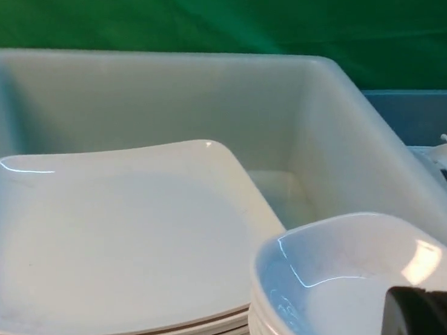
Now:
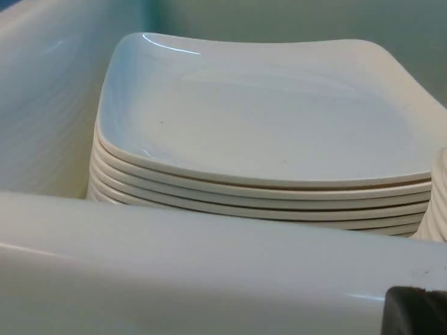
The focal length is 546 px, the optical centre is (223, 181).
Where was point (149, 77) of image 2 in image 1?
[15, 209]
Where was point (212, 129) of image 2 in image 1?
[76, 267]
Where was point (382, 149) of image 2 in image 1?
[223, 267]
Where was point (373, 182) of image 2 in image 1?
[211, 315]
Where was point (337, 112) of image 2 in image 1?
[188, 225]
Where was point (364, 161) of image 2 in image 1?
[208, 283]
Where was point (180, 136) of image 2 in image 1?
[46, 282]
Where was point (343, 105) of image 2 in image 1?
[193, 215]
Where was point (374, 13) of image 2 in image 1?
[220, 101]
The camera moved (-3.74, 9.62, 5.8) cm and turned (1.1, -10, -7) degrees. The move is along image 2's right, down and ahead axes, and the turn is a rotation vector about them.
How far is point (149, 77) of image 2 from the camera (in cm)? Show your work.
Same point in image 1: (15, 209)
Lens distortion: small
Corrected for the turn = (15, 209) rotated by (-1.1, 10, 7) degrees = (116, 199)
Parallax in y = 199 - 77 = 122 px
Pixels from centre = 199 - 181 = 18 px
Depth = (focal length * move down - pixels from centre * move ahead) / parallax = (546 * 9.62 - 18 * 5.8) / 122 = (5252.52 - 104.4) / 122 = 5148.12 / 122 = 42.2 cm
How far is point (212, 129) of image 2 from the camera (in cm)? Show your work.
Same point in image 1: (76, 267)
Lens distortion: small
Corrected for the turn = (76, 267) rotated by (-1.1, 10, 7) degrees = (164, 263)
Parallax in y = 263 - 129 = 134 px
Pixels from centre = 263 - 181 = 82 px
Depth = (focal length * move down - pixels from centre * move ahead) / parallax = (546 * 9.62 - 82 * 5.8) / 134 = (5252.52 - 475.6) / 134 = 4776.92 / 134 = 35.6 cm
